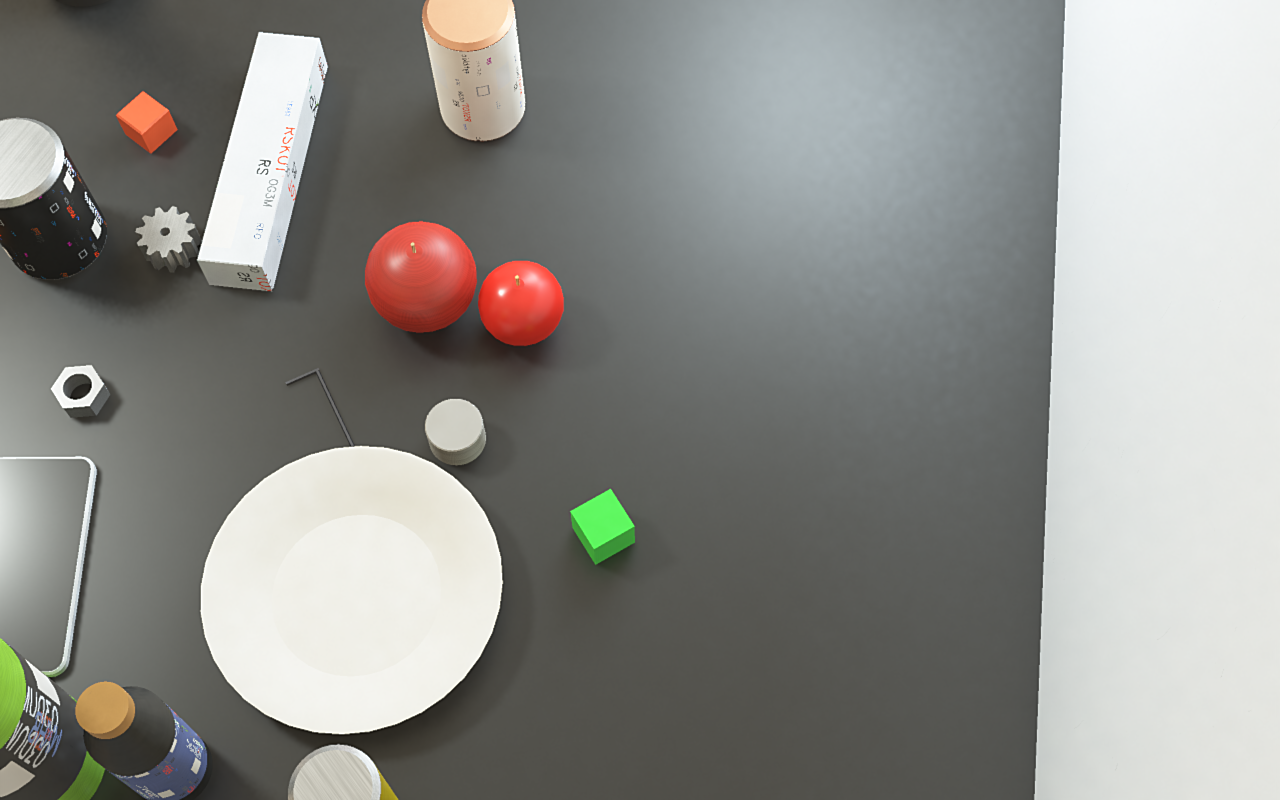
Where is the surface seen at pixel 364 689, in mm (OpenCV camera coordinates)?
(-182, 191, 1101)

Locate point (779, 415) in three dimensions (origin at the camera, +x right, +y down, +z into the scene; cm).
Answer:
(10.0, 1.1, 119.2)

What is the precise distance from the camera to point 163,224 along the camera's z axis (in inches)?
48.66

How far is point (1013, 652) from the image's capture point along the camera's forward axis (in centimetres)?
111.7

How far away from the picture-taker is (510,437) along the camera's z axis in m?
1.186

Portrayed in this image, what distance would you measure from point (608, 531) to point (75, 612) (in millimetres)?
365

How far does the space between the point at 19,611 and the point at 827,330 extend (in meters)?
0.595

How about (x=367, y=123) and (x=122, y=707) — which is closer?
(x=122, y=707)

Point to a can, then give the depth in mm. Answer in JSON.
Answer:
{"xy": [475, 66], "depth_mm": 1201}

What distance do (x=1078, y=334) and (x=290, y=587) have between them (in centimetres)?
55.9

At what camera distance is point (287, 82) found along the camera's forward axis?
127.0cm

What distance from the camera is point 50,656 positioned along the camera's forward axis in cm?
111.3

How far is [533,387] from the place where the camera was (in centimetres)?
120.3

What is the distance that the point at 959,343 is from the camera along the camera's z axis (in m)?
1.215

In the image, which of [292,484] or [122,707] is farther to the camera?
[292,484]

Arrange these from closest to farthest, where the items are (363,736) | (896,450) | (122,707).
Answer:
(122,707)
(363,736)
(896,450)

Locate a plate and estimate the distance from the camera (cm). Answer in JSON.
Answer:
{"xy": [351, 590], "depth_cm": 113.5}

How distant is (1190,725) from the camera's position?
0.747 m

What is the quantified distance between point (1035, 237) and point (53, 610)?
2.464ft
